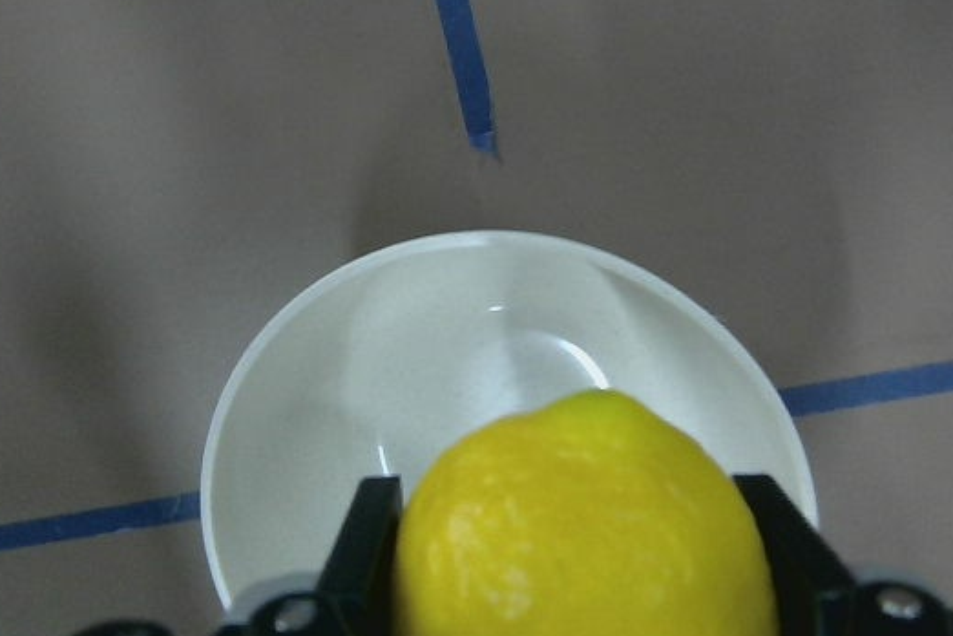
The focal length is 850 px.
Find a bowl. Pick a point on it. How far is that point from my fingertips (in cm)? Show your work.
Where the fingertips would meet: at (564, 516), depth ≈ 16.0 cm
Bowl: at (444, 333), depth ≈ 26.9 cm
Ahead = object depth − fingertip depth = 26.9 − 16.0 = 10.9 cm
Right of the fingertips ≈ -3.0 cm
Down from the fingertips ≈ -1.9 cm
Total distance = √(ahead² + right² + down²) = √(10.9² + (-3.0)² + (-1.9)²) = 11.5 cm
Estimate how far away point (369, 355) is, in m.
0.267
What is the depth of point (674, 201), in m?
0.259
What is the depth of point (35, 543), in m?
0.311
